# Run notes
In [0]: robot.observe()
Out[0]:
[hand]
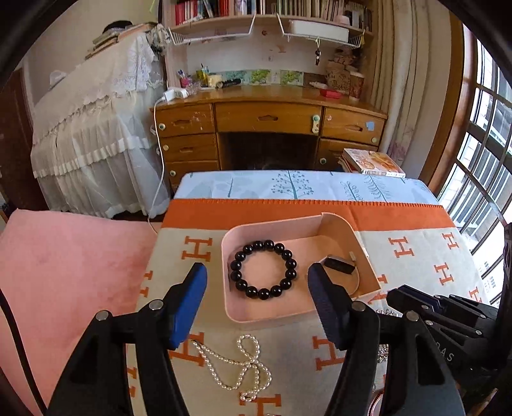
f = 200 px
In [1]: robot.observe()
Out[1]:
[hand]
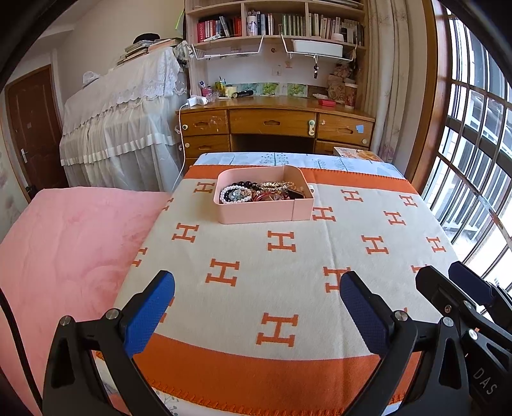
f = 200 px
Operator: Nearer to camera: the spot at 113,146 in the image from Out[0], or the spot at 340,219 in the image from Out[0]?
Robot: the spot at 340,219 in the image from Out[0]
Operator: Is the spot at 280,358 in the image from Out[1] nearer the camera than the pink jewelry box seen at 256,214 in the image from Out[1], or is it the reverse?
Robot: the spot at 280,358 in the image from Out[1]
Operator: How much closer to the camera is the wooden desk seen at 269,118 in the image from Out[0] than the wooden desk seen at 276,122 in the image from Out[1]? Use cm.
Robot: 17.8 cm
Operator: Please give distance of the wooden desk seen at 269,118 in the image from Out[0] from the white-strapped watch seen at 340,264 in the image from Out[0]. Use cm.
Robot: 77.2 cm
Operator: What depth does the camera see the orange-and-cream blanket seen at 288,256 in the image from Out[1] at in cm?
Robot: 30.2 cm
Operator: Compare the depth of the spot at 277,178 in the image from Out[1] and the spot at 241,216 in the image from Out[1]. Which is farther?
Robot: the spot at 277,178 in the image from Out[1]
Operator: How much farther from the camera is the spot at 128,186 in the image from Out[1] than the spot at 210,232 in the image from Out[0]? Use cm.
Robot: 100.7 cm
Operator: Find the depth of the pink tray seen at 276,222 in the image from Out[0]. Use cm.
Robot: 26.4 cm
